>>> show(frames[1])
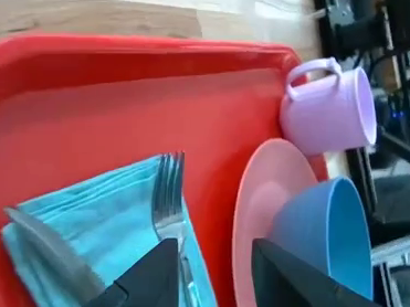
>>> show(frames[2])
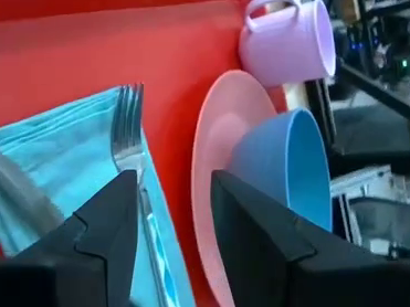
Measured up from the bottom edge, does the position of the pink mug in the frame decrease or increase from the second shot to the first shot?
decrease
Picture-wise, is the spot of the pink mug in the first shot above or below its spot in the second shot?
below
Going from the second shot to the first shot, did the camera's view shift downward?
no
